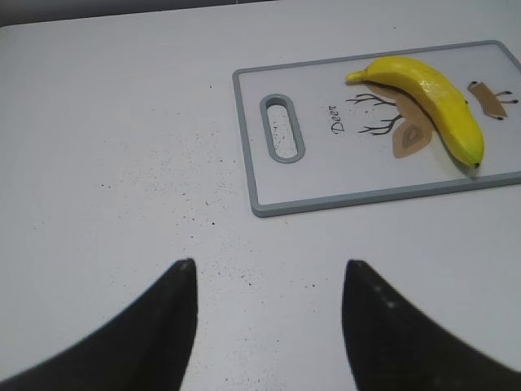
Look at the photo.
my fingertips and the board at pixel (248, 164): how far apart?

316 mm

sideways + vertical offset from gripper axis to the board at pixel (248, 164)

20 mm left, 58 mm down

